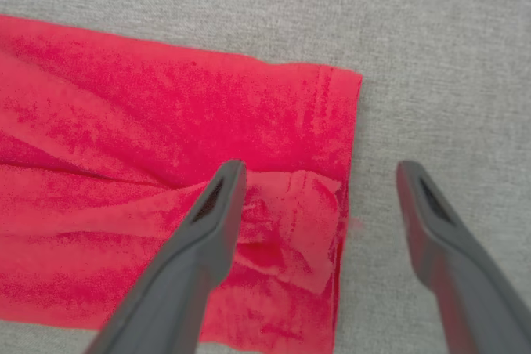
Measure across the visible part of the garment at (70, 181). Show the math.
True span ≈ 12.7 cm
Edge pixels: (48, 324), (95, 32)
Span in pixels = √((95 - 48)² + (324 - 32)²) = 296 px
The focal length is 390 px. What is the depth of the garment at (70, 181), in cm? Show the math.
Distance from the camera = focal length × true span / span in pixels = 390 × 12.7 / 296 = 16.7 cm
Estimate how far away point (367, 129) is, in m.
0.17
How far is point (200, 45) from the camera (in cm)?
16.7
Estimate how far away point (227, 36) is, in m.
0.17
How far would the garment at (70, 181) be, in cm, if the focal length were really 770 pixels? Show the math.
Distance from the camera = focal length × true span / span in pixels = 770 × 12.7 / 296 = 33.0 cm
